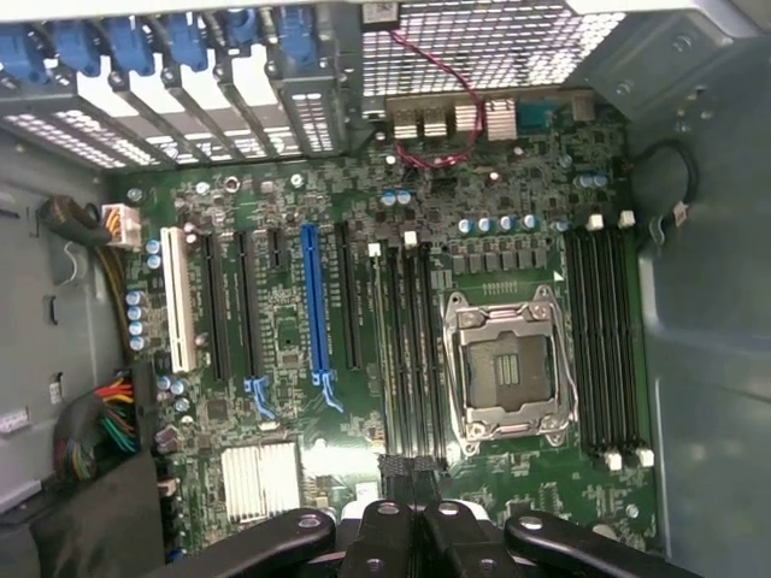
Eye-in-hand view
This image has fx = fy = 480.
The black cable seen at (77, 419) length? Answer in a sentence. Judging from the image, the black cable seen at (77, 419) is about 2.4 centimetres long.
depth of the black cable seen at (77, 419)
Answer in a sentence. By my estimate, the black cable seen at (77, 419) is 22.7 centimetres from the camera.
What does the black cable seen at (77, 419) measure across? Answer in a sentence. The black cable seen at (77, 419) has a width of 1.7 centimetres.
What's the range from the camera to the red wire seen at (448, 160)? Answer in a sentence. By my estimate, the red wire seen at (448, 160) is 28.7 centimetres from the camera.
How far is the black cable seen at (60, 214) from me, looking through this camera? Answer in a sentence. The camera sees the black cable seen at (60, 214) at a depth of 22.9 centimetres.
